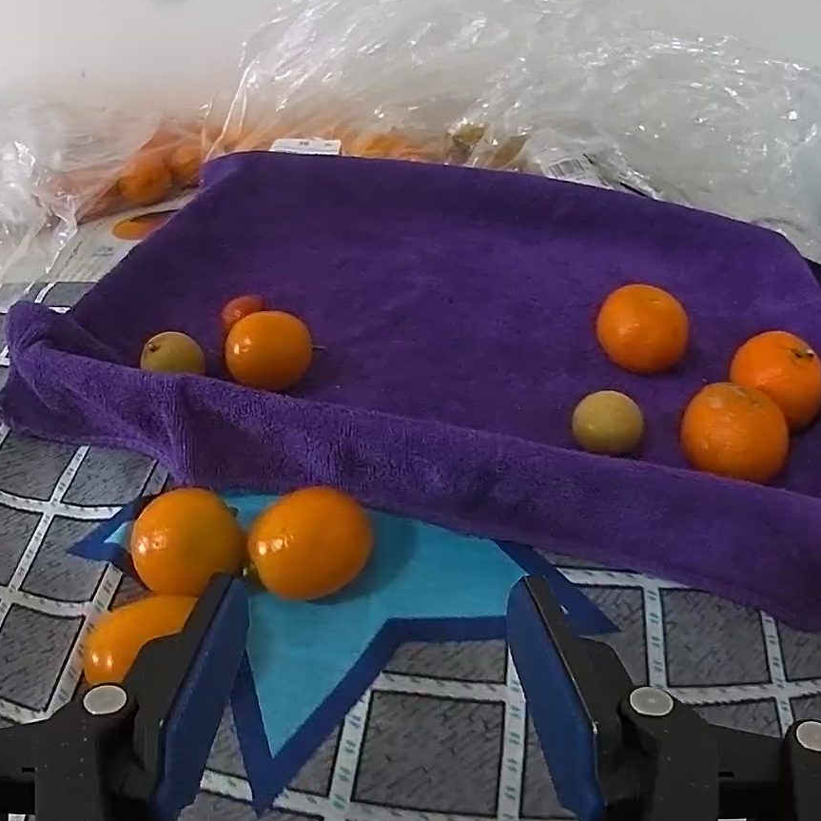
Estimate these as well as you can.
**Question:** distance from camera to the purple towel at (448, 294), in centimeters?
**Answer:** Approx. 27.1 cm

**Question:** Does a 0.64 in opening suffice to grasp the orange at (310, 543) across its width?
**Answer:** No

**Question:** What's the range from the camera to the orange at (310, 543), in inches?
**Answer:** Approx. 6.2 in

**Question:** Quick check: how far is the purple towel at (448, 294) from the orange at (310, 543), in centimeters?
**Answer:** Approx. 15.7 cm

